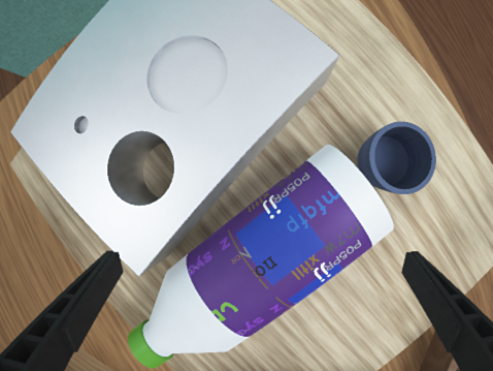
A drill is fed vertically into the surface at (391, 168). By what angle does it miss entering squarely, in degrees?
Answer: approx. 0 degrees
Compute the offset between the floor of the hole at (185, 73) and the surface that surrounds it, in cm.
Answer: approx. 0.4 centimetres
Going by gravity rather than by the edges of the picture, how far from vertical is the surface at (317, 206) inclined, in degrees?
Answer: approx. 70 degrees
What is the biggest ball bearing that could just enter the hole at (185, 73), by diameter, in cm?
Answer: approx. 4.5 centimetres
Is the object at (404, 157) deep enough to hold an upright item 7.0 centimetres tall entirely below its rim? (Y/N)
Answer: N
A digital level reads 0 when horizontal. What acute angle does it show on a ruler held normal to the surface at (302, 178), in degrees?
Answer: approx. 35 degrees
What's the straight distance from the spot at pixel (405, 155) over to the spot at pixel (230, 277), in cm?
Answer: approx. 13.7 centimetres
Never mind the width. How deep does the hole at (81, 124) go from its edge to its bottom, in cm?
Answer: approx. 0.6 centimetres
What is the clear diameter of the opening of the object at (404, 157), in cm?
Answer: approx. 3.5 centimetres
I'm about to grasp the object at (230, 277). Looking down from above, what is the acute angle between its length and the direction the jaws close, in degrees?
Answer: approx. 38 degrees
